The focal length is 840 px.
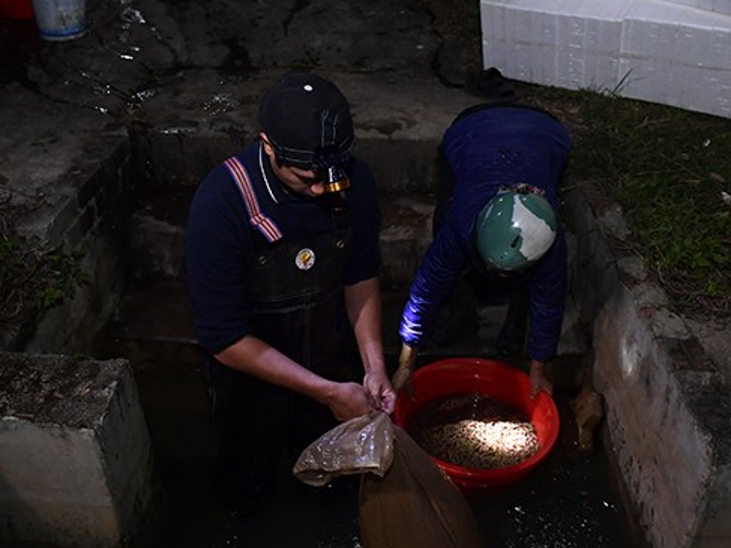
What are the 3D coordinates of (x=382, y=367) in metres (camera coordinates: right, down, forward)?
(0.06, 0.37, 3.33)

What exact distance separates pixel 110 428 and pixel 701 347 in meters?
2.43

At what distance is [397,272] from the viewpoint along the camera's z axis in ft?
16.1

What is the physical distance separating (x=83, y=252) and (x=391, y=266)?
172cm

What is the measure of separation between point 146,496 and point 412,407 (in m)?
1.35

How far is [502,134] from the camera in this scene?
12.7 ft

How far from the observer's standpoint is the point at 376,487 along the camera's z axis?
119 inches

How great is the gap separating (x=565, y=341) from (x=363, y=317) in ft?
5.19

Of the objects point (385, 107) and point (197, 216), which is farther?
point (385, 107)

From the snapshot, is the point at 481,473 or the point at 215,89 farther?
the point at 215,89

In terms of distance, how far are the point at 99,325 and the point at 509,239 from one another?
8.22 ft

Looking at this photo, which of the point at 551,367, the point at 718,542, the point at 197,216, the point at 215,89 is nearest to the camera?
the point at 197,216

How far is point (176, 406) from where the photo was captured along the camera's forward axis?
15.1 ft

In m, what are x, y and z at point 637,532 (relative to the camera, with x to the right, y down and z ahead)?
(1.22, 1.16, 3.88)

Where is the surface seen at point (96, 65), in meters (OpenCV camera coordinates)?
(-1.87, -1.45, 5.73)

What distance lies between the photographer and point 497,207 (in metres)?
3.23

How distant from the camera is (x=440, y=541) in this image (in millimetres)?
3047

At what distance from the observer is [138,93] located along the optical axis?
218 inches

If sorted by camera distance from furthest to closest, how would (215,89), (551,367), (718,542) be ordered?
(215,89) → (551,367) → (718,542)

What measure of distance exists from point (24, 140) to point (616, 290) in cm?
341

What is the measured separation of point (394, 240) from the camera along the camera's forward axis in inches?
189

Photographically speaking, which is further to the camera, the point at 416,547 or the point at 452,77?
the point at 452,77

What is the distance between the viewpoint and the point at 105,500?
133 inches
